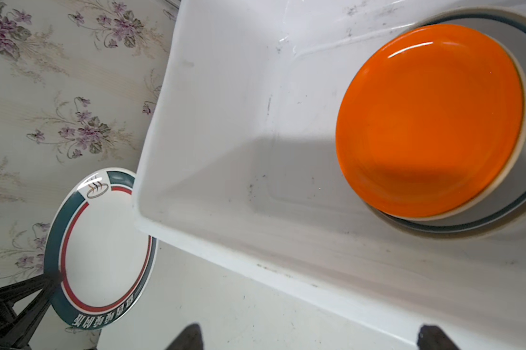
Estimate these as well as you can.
dist the orange plate at (430,122) to the white teal-rimmed plate at (99,253):
41.8 cm.
the orange plate at (430,122) width:
15.2 cm.
viewer distance to the orange plate at (430,122):
26.3 cm.
the white teal-rimmed plate at (99,253) distance from viewpoint:
41.0 cm.
